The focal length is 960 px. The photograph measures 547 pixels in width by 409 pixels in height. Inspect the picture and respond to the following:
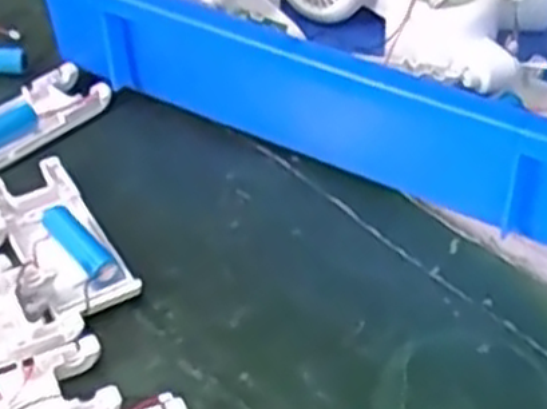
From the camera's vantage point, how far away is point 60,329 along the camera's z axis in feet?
1.282

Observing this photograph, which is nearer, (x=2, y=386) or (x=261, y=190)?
(x=2, y=386)

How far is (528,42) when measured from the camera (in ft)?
1.790

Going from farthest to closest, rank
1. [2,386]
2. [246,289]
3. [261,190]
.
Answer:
[261,190], [246,289], [2,386]

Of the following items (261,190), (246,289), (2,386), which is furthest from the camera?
(261,190)

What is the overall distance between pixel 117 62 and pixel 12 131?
6.5 centimetres

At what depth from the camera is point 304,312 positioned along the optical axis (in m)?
0.415

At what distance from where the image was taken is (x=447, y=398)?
377mm

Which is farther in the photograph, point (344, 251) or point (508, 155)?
point (344, 251)

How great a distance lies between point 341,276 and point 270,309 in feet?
0.121

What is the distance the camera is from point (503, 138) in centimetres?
38.5

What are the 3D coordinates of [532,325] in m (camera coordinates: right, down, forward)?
(0.110, 0.051, 0.400)

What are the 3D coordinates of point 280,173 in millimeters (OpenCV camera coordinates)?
(3, -16, 477)

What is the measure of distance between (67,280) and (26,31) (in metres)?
0.223

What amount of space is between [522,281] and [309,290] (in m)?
0.094

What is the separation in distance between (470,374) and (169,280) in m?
0.138

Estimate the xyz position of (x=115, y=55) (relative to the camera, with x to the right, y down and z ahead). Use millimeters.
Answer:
(-81, -77, 500)

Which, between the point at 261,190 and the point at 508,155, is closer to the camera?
the point at 508,155

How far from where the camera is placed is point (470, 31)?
1.567 feet

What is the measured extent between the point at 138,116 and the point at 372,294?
170mm

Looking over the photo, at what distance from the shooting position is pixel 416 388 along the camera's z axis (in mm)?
381

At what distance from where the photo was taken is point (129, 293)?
41.7 centimetres

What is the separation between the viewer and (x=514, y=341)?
396 mm
